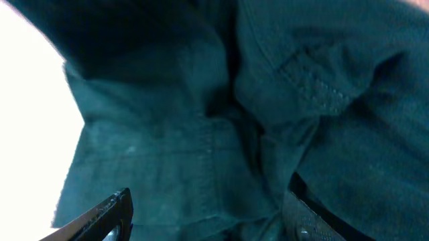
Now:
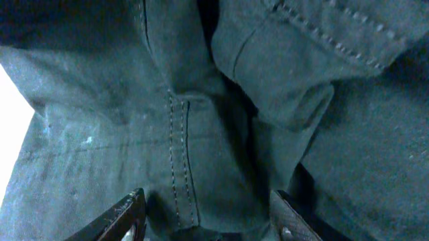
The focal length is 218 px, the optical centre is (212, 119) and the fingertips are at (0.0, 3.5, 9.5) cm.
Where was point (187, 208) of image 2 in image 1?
[210, 203]
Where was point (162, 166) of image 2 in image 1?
[193, 171]
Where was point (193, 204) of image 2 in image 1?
[216, 199]
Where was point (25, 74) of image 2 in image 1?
[87, 97]
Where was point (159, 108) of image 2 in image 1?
[191, 127]
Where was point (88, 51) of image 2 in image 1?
[139, 83]
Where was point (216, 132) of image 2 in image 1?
[235, 146]
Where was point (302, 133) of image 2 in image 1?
[297, 149]
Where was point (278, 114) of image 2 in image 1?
[280, 134]
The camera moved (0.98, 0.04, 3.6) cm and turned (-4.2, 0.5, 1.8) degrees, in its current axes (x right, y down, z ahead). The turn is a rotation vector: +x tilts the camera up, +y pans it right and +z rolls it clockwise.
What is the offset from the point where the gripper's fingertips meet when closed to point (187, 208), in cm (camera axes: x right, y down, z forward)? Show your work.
In image 1: (210, 203)
Lens distortion: small
Without the rotation = (210, 203) rotated by (4.2, -0.5, -1.8) degrees = (210, 185)
Parallax in x = 210 - 187 = 23 px
Pixels from centre = 210 - 212 = -2 px
Depth = (focal length * move right - pixels from centre * move ahead) / parallax = (218 * 0.98 - (-2) * 3.6) / 23 = (213.64 - (-7.2)) / 23 = 220.84 / 23 = 9.6 cm
Right of the camera = (x - centre x) * depth / focal length = (187 - 212) * 9.6 / 218 = -1.1 cm
Down from the camera = (y - centre y) * depth / focal length = (208 - 119) * 9.6 / 218 = 3.9 cm
Offset = (right, down, depth) - fingertips = (-1.1, 3.9, 9.6) - (0.0, 3.5, 9.5) = (-1.1, 0.4, 0.1) cm
Between the fingers? yes
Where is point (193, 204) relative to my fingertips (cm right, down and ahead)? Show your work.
In image 1: (216, 199)
Lens distortion: small
Without the rotation = (216, 199) rotated by (4.2, -0.5, -1.8) degrees = (216, 181)
Parallax in x = 216 - 193 = 23 px
Pixels from centre = 216 - 212 = 4 px
Depth = (focal length * move right - pixels from centre * move ahead) / parallax = (218 * 0.98 - 4 * 3.6) / 23 = (213.64 - 14.4) / 23 = 199.24 / 23 = 8.7 cm
Right of the camera = (x - centre x) * depth / focal length = (193 - 212) * 8.7 / 218 = -0.8 cm
Down from the camera = (y - centre y) * depth / focal length = (204 - 119) * 8.7 / 218 = 3.4 cm
Offset = (right, down, depth) - fingertips = (-0.8, 3.4, 8.7) - (0.0, 3.5, 9.5) = (-0.8, -0.1, -0.8) cm
Between the fingers? yes
